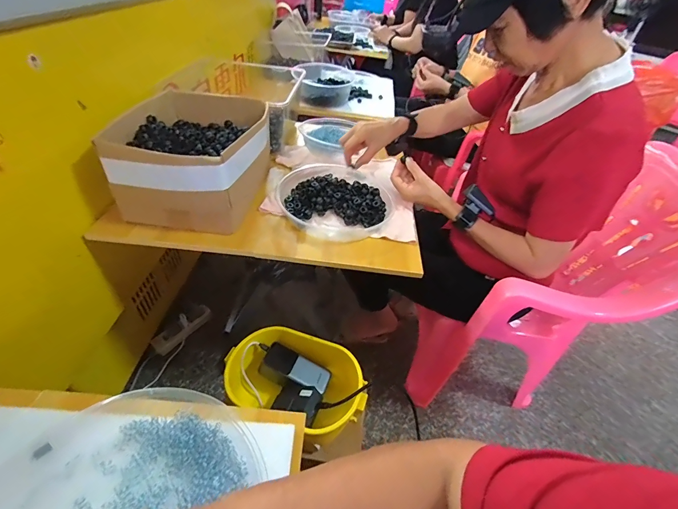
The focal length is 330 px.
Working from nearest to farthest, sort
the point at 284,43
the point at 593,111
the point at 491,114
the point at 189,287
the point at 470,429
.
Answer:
the point at 593,111
the point at 491,114
the point at 470,429
the point at 189,287
the point at 284,43

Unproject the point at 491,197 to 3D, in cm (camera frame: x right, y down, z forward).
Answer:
(33.6, -12.5, 73.5)

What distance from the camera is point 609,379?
1252 millimetres

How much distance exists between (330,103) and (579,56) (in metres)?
0.867

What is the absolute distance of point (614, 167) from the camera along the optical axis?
0.530m

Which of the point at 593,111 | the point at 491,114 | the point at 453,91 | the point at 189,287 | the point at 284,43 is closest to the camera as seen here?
the point at 593,111

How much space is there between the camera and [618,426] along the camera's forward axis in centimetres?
113.3

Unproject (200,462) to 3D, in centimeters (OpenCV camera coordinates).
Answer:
(-13.6, 20.5, 32.9)

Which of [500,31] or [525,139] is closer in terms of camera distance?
[500,31]

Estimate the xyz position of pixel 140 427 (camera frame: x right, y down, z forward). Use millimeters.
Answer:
(-207, 180, 348)

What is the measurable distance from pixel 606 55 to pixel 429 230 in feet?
1.593

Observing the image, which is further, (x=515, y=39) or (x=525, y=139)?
(x=525, y=139)

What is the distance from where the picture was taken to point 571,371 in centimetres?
123.4

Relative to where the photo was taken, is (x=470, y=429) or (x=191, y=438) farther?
(x=470, y=429)

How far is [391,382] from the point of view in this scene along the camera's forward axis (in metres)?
1.032

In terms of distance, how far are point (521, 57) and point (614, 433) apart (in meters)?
1.240

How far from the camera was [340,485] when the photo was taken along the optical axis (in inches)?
9.83

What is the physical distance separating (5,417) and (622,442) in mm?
1544

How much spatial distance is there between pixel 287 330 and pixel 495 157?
1.811ft

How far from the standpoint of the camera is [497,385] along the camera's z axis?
1114 mm

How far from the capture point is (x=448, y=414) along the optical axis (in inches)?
39.29

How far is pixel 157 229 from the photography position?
0.623 meters

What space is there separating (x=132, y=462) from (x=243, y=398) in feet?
0.831
